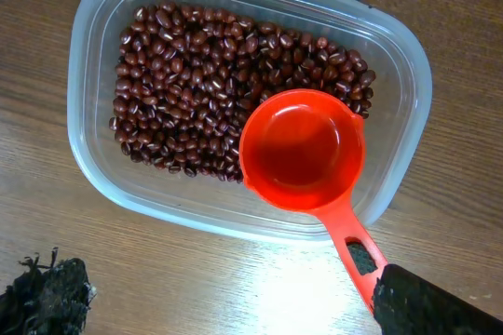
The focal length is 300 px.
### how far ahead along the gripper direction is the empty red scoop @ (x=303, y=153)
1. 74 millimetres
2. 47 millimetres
1. 74 millimetres

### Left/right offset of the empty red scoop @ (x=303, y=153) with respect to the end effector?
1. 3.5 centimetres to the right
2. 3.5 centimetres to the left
1. 3.5 centimetres to the right

